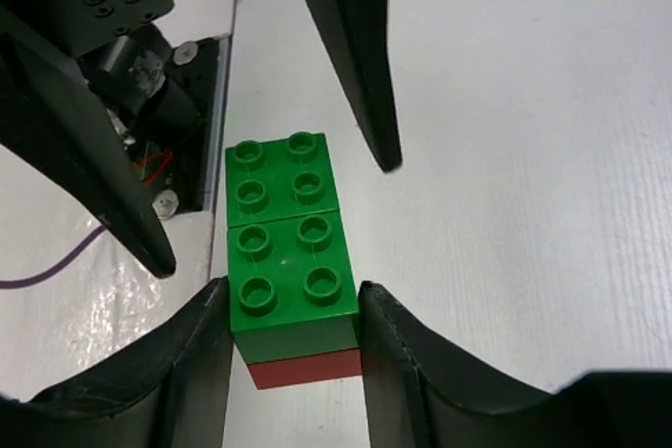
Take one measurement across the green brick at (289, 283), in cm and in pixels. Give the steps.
Real size ≈ 3.6 cm
Edge pixels: (279, 222), (301, 356)
Apparent size = √((301 − 279)² + (356 − 222)²) = 136 px
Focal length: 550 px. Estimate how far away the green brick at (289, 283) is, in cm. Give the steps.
Distance = focal length × real size / apparent size = 550 × 3.6 / 136 = 14.6 cm
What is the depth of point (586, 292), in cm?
34.8
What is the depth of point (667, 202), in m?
0.348
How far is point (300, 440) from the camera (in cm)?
39.0
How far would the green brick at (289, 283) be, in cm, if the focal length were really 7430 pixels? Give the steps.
Distance = focal length × real size / apparent size = 7430 × 3.6 / 136 = 196.7 cm
